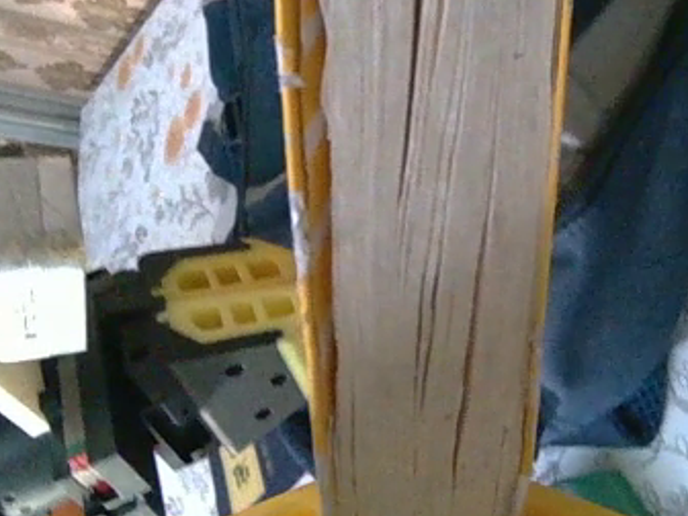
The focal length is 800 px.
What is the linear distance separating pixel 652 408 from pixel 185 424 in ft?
0.52

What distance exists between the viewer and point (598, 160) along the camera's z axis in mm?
214

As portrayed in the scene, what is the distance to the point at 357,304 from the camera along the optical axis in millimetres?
67

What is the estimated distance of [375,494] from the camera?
0.234 ft

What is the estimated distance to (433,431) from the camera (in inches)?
2.74

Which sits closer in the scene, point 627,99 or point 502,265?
point 502,265

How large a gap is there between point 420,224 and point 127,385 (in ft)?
0.69

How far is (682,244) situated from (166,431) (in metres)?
0.18

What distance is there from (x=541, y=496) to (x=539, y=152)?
1.55 inches

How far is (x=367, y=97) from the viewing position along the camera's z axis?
0.06 m

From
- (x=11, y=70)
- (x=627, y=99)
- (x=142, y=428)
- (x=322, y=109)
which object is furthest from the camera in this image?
(x=11, y=70)

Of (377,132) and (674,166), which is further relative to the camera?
(674,166)

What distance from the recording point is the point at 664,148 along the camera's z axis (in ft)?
0.71

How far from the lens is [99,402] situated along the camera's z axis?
9.55 inches

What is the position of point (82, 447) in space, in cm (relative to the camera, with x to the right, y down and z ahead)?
(-7.4, 5.4, 23.7)

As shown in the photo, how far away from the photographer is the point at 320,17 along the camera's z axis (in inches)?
2.39

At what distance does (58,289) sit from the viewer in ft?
0.71

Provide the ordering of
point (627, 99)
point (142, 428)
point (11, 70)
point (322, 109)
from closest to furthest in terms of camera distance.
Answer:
point (322, 109), point (627, 99), point (142, 428), point (11, 70)

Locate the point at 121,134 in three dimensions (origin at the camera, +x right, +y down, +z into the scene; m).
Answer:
(-0.220, -0.124, 0.808)

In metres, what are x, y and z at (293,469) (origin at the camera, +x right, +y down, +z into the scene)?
(-0.026, 0.113, 0.438)

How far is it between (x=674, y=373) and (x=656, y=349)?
0.03m

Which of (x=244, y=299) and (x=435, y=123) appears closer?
(x=435, y=123)

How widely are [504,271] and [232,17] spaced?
1.526 ft
